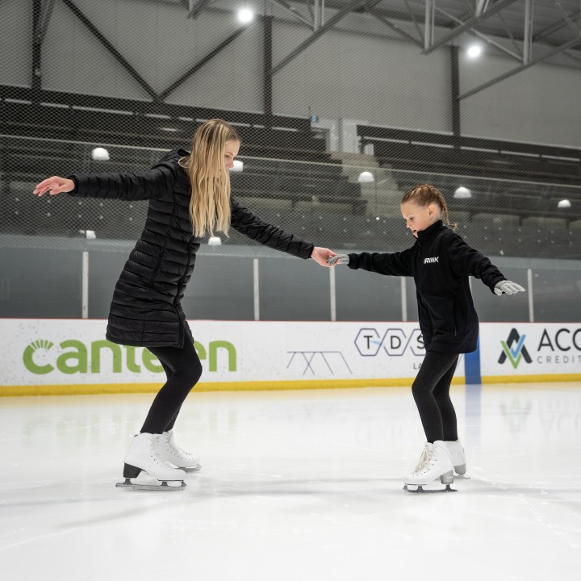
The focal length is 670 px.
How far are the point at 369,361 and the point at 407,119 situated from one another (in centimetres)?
539

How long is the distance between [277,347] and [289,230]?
178cm

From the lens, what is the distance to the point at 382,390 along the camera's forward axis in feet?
26.2

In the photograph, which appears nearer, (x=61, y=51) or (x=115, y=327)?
(x=115, y=327)

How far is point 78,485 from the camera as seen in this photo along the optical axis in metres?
2.21

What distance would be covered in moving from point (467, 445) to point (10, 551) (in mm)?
2239

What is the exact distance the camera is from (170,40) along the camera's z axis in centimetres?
1079

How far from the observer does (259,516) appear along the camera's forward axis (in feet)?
5.82

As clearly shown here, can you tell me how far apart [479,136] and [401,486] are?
11476 mm

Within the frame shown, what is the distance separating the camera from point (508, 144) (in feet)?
41.6

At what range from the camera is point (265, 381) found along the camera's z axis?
832cm

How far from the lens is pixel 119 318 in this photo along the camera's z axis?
2.10 metres

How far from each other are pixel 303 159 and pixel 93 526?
362 inches

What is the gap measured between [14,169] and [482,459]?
24.0 ft

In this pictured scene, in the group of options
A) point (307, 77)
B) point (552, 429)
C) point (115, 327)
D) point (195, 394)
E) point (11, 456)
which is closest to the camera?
point (115, 327)

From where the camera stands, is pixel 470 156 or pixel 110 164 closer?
pixel 110 164

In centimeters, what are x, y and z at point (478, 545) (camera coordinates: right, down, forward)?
(42, 57, 148)

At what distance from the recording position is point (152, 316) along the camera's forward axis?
2.09 m

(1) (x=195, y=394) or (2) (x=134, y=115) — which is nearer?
(1) (x=195, y=394)

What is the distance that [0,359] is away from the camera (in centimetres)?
731

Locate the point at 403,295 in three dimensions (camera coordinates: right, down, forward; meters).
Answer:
(1.60, 0.07, 9.40)

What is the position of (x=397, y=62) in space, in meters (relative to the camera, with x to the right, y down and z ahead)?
(1.97, -4.20, 12.26)

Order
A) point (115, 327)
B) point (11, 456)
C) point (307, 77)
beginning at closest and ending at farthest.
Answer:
point (115, 327) < point (11, 456) < point (307, 77)
